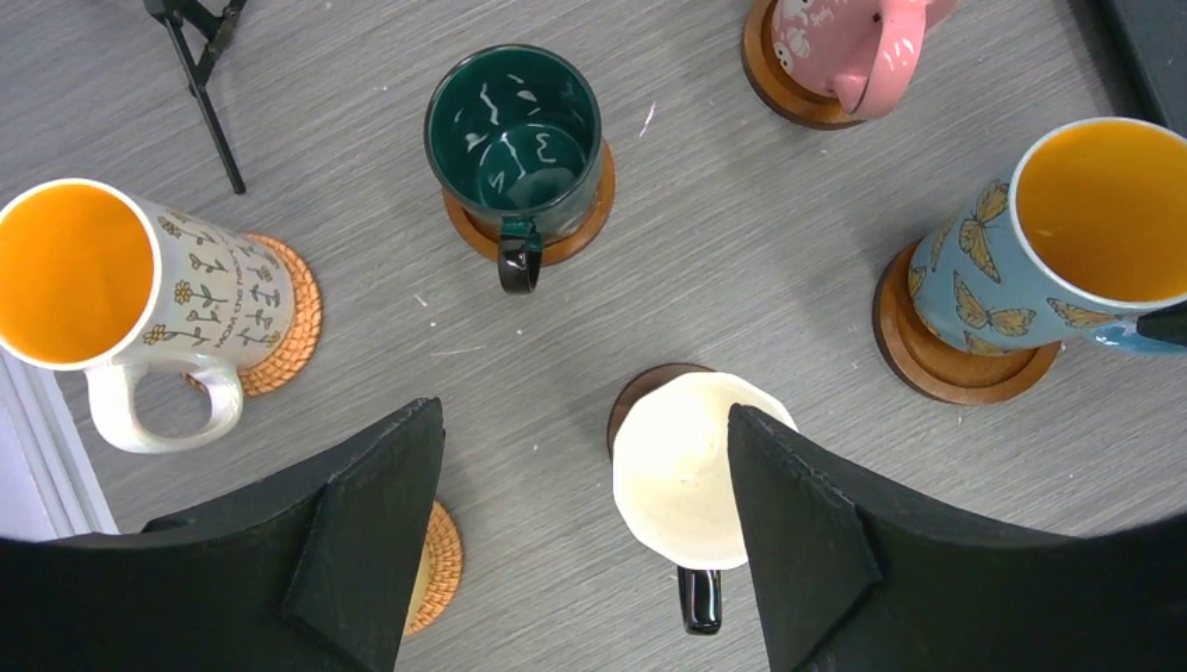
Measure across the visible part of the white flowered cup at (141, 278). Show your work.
Real size ≈ 10.0 cm
Endpoints: (91, 410), (168, 208)
Size in pixels = √((168 - 91)² + (410 - 208)²) = 216 px
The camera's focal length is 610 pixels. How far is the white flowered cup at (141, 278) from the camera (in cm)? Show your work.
Distance from the camera = focal length · real size / size in pixels = 610 · 10.0 / 216 = 28.2 cm
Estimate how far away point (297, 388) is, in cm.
39.0
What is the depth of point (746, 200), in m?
0.384
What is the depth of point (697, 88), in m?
0.390
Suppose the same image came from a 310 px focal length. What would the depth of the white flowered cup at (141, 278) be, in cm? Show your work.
Distance from the camera = focal length · real size / size in pixels = 310 · 10.0 / 216 = 14.4 cm
